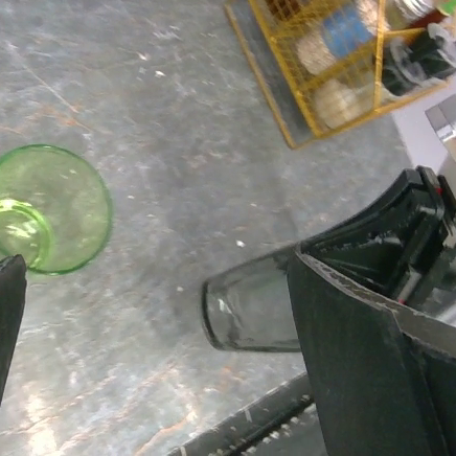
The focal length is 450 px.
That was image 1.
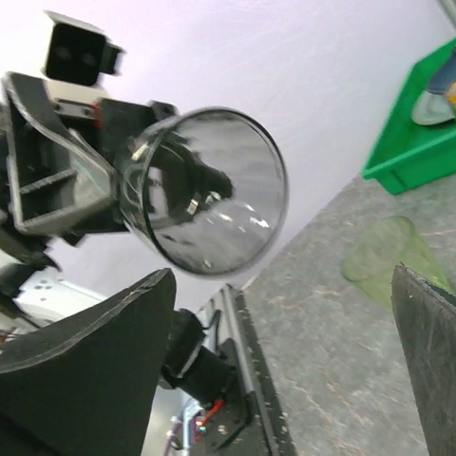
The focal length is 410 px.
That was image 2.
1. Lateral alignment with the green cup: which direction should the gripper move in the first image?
left
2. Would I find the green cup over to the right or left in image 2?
right
